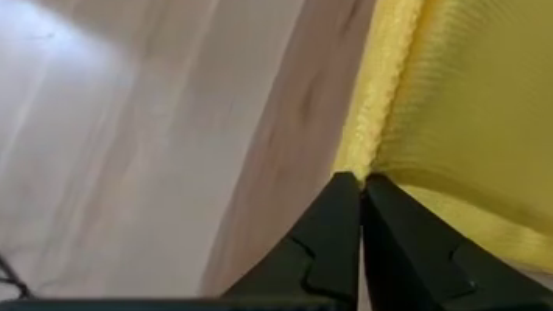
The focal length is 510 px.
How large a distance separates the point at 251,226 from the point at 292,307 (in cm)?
17.3

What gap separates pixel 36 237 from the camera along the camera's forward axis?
256 mm

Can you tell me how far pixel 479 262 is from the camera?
66 mm

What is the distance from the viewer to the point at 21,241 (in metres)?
0.260

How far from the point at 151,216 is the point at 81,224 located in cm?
4.0

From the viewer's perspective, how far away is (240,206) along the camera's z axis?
211 mm

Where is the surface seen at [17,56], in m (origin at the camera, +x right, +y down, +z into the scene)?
(-0.144, -0.056, 0.291)

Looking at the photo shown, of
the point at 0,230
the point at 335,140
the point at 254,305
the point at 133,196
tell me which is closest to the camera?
the point at 254,305

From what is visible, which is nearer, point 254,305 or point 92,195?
point 254,305

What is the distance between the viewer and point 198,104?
230 mm

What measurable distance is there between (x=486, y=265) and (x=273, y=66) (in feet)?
0.537

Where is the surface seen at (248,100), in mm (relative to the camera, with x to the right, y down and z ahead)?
(-12, -24, 220)

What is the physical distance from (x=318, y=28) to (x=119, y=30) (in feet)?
0.365

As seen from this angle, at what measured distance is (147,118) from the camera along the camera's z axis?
0.793 feet

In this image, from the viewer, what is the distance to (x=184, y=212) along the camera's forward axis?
222 mm

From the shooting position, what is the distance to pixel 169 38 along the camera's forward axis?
0.808 ft

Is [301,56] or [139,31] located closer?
[301,56]

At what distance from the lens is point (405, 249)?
0.071 m

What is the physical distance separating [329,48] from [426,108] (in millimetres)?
90

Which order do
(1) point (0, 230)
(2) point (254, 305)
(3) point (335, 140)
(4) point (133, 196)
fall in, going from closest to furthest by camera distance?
(2) point (254, 305) → (3) point (335, 140) → (4) point (133, 196) → (1) point (0, 230)

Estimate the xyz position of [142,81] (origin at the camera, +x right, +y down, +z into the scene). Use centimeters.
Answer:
(-6.4, -3.6, 24.8)

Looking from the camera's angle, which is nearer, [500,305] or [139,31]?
[500,305]

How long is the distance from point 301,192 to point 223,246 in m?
0.040
